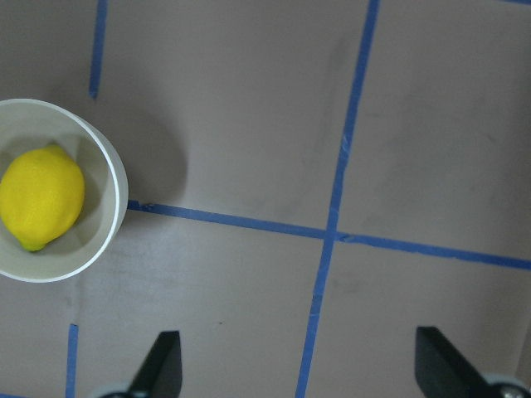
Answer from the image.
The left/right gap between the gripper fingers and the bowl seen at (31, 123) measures 22.0cm left.
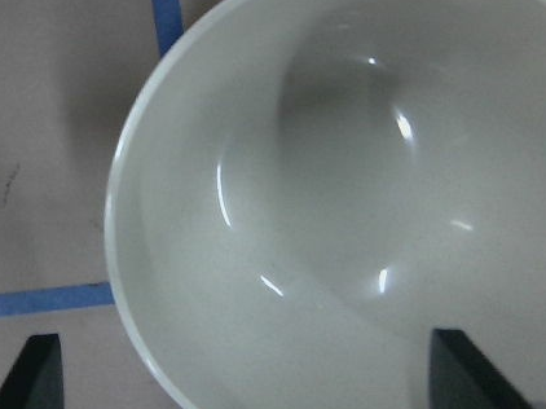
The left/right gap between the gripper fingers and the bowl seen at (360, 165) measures 5.0cm right.
